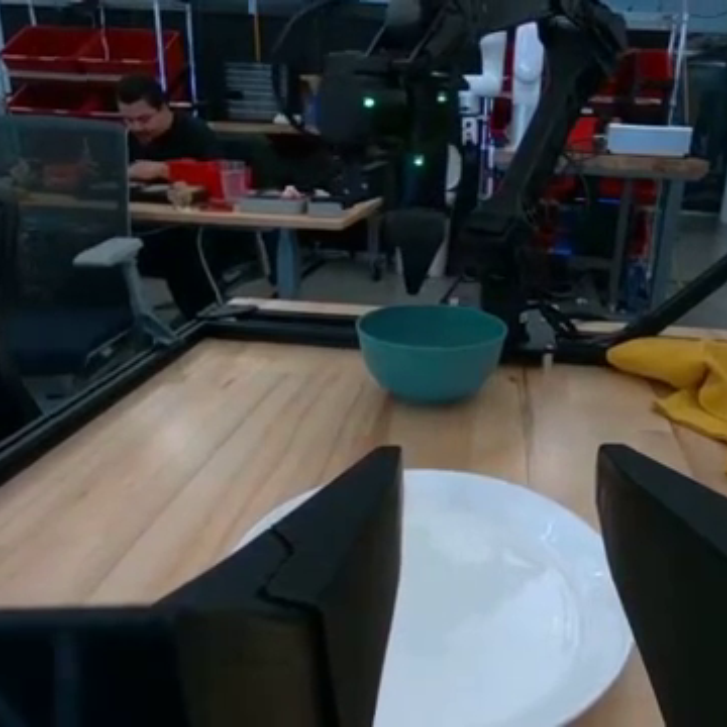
Q: If the camera panned right, would the plate at <511, 633>'s distance from the centre of the view grow?
A: No.
Q: If this photo were rotated 90 degrees counterclockwise, would the plate at <511, 633> end up nearer the top or bottom?
A: Top.
